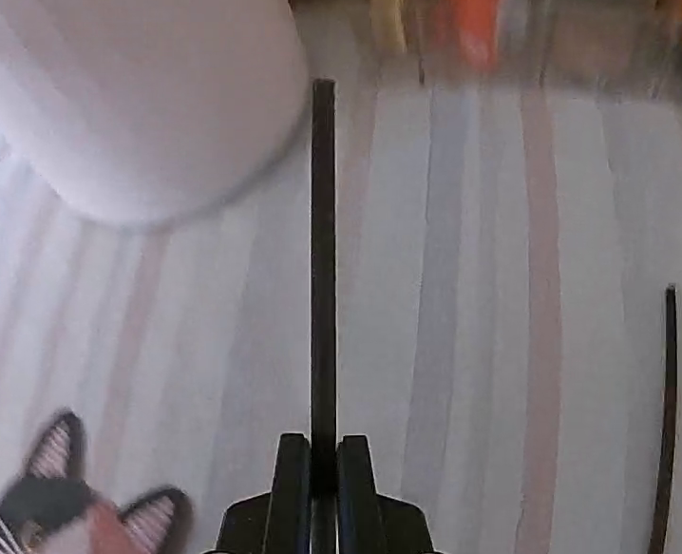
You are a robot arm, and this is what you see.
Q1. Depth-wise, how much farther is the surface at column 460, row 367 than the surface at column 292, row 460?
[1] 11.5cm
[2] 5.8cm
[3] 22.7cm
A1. 1

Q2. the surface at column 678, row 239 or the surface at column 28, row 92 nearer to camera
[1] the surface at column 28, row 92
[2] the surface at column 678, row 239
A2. 1

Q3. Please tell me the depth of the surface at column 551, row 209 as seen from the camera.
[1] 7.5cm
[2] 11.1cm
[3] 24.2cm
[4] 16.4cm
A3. 3

